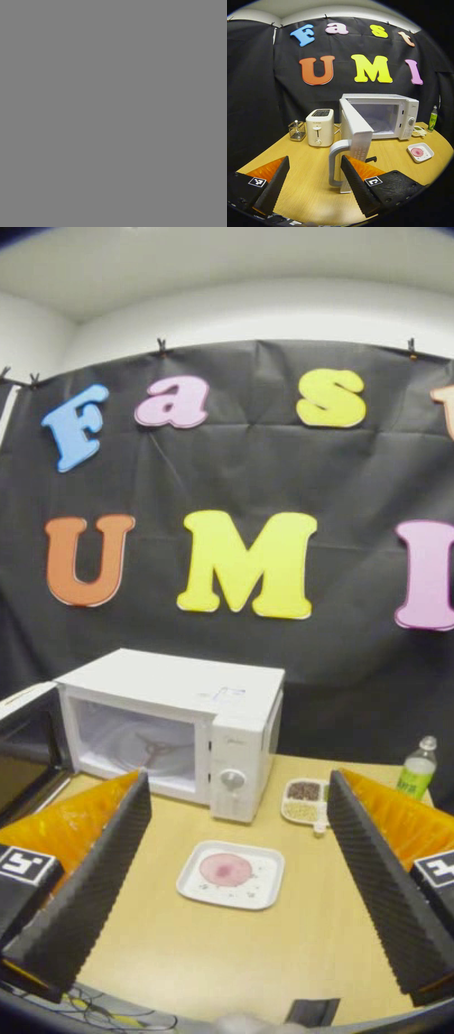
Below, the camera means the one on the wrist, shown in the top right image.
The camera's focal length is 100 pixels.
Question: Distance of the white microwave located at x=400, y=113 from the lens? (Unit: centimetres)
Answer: Approximately 44.0 cm.

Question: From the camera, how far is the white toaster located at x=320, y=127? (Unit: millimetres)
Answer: Approximately 407 mm.

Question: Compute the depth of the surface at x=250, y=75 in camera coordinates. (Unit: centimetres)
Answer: Around 46.9 cm.

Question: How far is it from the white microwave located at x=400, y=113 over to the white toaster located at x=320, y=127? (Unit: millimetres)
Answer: About 391 mm apart.

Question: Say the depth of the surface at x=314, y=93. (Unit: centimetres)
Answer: 77.4 cm or so.

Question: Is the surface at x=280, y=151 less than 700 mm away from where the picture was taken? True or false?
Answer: True

